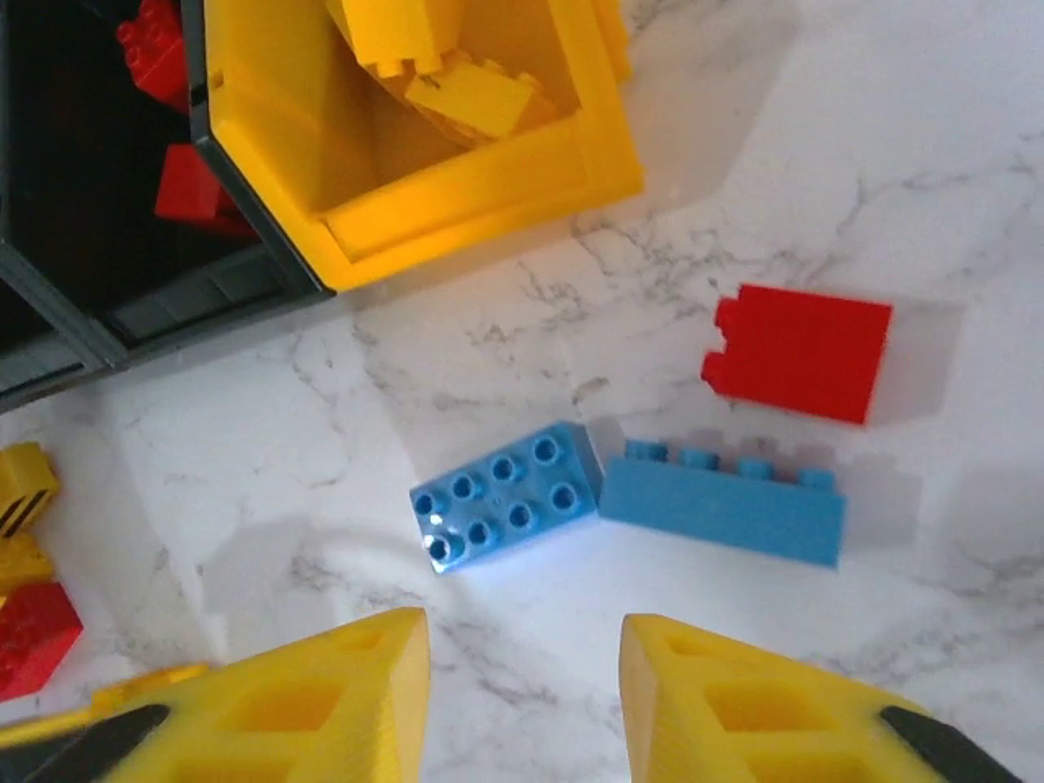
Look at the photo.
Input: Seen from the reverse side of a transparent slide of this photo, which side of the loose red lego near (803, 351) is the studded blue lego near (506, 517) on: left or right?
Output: right
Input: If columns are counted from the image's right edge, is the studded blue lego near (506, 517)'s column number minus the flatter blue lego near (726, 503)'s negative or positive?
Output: positive
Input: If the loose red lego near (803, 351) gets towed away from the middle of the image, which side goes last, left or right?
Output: left
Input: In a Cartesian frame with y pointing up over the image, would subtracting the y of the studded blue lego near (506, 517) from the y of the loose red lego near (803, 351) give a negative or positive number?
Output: positive
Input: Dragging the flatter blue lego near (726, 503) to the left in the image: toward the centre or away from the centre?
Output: toward the centre
